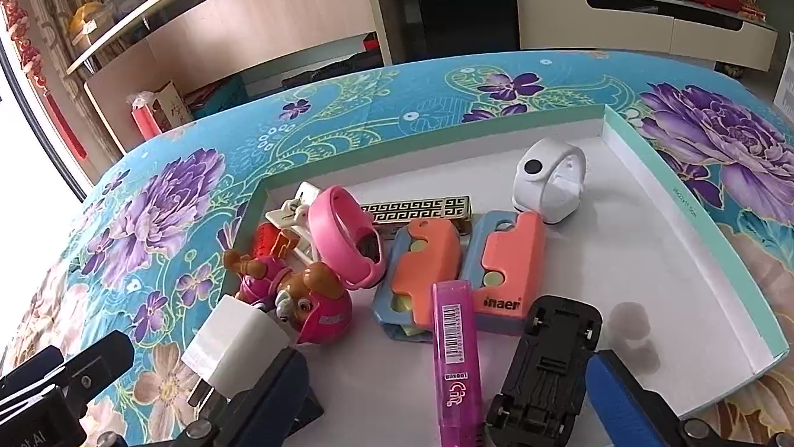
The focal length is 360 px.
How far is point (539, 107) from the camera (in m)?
0.316
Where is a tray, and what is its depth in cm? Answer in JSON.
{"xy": [642, 242], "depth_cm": 20.4}
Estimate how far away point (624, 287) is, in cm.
18.6
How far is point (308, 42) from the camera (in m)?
1.259
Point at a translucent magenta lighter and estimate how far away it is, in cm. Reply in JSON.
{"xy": [454, 317], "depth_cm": 16.0}
